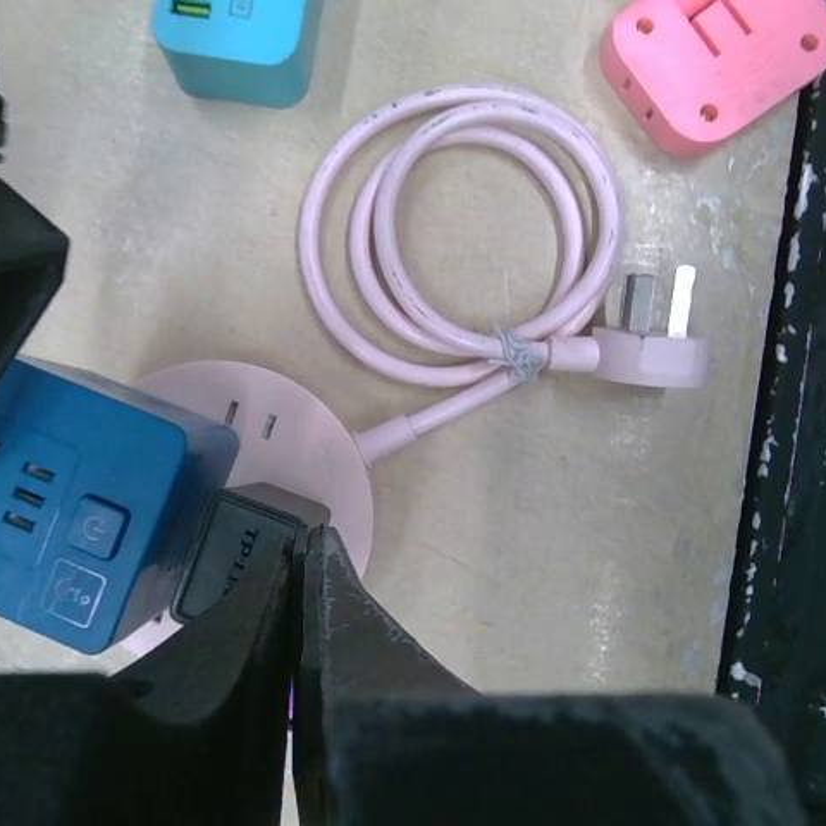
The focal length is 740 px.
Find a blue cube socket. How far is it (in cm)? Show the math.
Pixel: (236, 43)
Edge pixels: (164, 54), (314, 54)
Span in pixels = 314 - 164 = 150 px
Real span ~ 4.9 cm
Distance = focal length * real span / span in pixels = 740 * 4.9 / 150 = 24.2 cm
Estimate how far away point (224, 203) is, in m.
0.265
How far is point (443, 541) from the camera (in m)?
0.259
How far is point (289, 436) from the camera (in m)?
0.234
